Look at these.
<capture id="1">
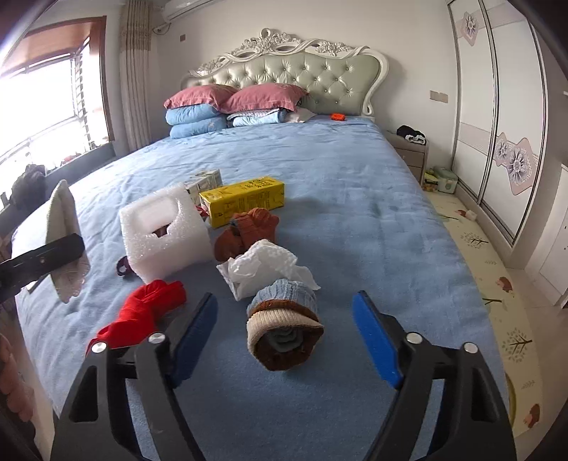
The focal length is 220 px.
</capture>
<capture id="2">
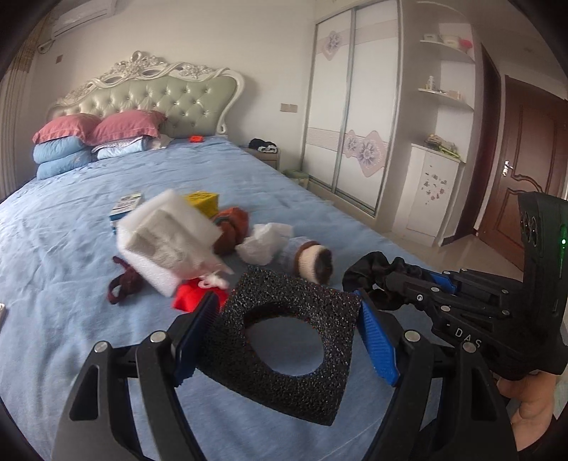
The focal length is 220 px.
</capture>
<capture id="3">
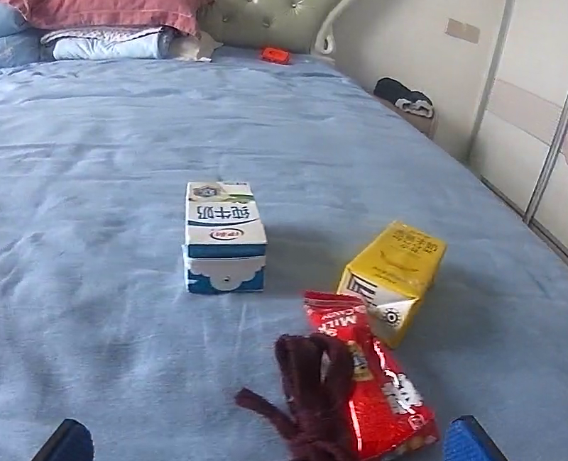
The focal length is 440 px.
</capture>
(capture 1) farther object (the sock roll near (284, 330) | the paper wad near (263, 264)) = The paper wad
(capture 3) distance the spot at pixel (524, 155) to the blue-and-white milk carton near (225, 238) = 198.1 centimeters
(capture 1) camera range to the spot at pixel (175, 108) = 152.2 centimeters
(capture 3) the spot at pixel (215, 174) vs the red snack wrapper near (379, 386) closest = The red snack wrapper near (379, 386)
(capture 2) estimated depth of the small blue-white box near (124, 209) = 29.0 centimeters
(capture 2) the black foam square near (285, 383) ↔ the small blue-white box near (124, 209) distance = 36.3 centimeters
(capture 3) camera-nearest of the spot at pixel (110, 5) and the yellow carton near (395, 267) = The yellow carton near (395, 267)
